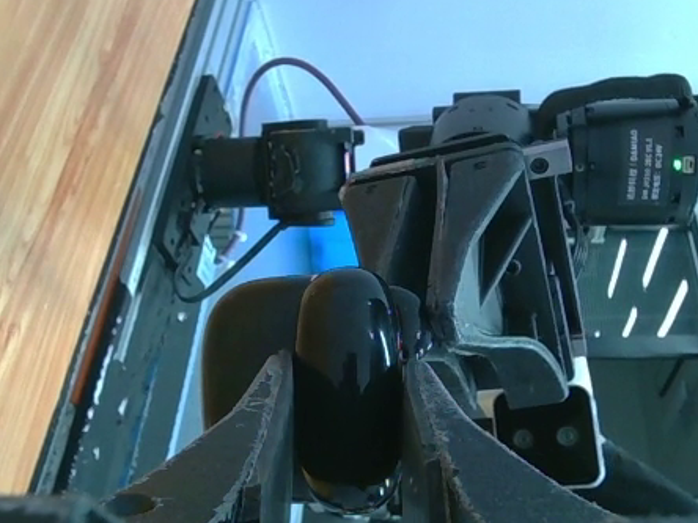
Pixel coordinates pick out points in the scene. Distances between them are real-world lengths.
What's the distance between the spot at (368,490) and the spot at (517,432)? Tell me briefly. Approximately 16.2 centimeters.
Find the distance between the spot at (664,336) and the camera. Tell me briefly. It's 413.6 centimeters away.
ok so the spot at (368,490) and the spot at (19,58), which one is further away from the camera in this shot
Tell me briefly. The spot at (19,58) is further away.
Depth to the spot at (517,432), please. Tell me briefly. 28.0 centimeters from the camera.
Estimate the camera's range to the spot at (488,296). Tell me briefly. 19.5 centimeters or so.
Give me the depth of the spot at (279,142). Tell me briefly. Estimated at 57.3 centimeters.
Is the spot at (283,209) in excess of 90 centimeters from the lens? No
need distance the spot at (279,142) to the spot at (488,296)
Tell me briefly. I get 40.6 centimeters.
